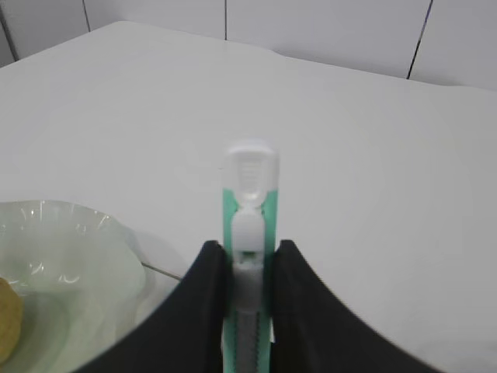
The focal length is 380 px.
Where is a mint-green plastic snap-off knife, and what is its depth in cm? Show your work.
Position in the image: (251, 170)
Edges: (227, 256), (272, 256)
Span in the image = 272 - 227 = 45 px
Actual span ≈ 1.3 cm
Depth = focal length · actual span / span in the image = 380 · 1.3 / 45 = 11.0 cm
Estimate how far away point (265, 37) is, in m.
0.813
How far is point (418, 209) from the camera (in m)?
0.437
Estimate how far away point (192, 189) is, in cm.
45.9
